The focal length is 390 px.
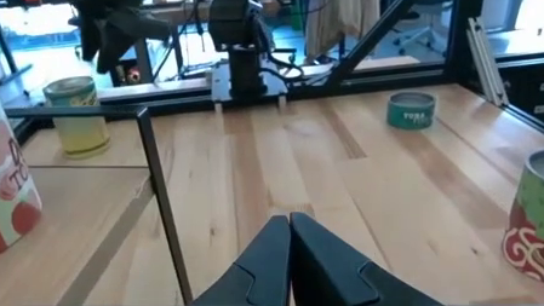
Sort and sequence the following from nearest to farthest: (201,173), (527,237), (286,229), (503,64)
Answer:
(286,229)
(527,237)
(201,173)
(503,64)

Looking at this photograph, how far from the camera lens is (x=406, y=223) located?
0.375m

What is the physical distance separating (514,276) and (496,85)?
1.275ft

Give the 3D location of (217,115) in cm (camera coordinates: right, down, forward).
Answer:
(-9.0, -6.0, 63.5)

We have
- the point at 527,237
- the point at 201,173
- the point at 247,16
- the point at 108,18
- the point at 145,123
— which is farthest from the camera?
the point at 247,16

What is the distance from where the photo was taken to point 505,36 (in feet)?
11.547

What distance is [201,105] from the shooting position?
652 mm

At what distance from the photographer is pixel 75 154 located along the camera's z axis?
53.5 cm

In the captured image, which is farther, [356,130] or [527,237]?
[356,130]

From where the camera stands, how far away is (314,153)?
19.95 inches

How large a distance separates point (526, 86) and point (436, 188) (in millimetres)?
411

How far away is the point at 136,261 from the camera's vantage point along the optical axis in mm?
345

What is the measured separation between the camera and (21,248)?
14.6cm

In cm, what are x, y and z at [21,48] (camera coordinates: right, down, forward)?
(-227.1, -94.3, 342.0)

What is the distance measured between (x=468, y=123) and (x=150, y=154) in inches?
19.25

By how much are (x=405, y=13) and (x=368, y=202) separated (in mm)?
368

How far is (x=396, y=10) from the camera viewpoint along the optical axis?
627 millimetres

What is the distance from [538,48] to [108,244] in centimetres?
84.3

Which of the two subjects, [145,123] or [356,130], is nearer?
[145,123]

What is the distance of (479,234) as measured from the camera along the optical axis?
14.02 inches

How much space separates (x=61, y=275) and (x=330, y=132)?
0.455 m

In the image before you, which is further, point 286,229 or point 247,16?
point 247,16

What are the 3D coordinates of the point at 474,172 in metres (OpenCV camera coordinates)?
(0.223, 0.022, 0.445)
